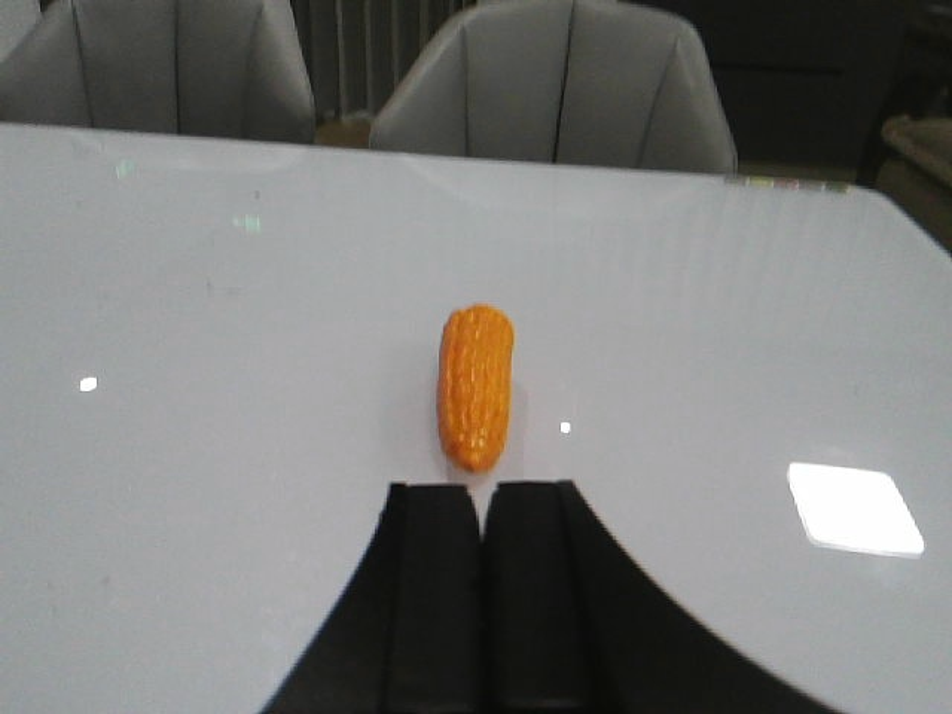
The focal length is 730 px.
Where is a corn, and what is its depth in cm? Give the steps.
Position in the image: (473, 390)
Opposite edges: (437, 385), (510, 390)
Size in the image = sqrt((510 - 437)**2 + (390 - 385)**2) = 73 px
Actual size ~ 4.1 cm
Depth = focal length * actual size / size in the image = 730 * 4.1 / 73 = 41.0 cm
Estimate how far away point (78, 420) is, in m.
0.420
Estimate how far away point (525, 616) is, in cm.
8.7
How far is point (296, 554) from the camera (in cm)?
34.1
